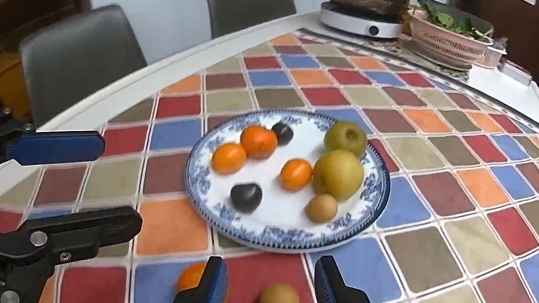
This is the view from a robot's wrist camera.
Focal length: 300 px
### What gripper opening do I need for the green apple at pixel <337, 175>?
The breadth of the green apple at pixel <337, 175> is about 0.048 metres.

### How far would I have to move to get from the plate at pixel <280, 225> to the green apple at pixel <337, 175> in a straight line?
A straight line from the plate at pixel <280, 225> to the green apple at pixel <337, 175> would be 0.069 metres long.

